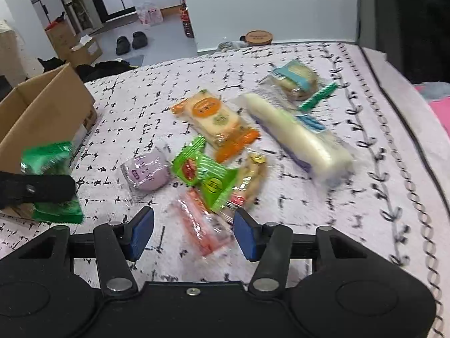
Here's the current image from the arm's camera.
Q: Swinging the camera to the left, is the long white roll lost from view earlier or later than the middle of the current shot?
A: Earlier
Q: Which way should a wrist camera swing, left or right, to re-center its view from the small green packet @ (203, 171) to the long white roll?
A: Right
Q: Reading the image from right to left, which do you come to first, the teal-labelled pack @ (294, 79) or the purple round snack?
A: The teal-labelled pack
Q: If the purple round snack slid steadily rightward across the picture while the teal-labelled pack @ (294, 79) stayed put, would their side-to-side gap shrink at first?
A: Yes
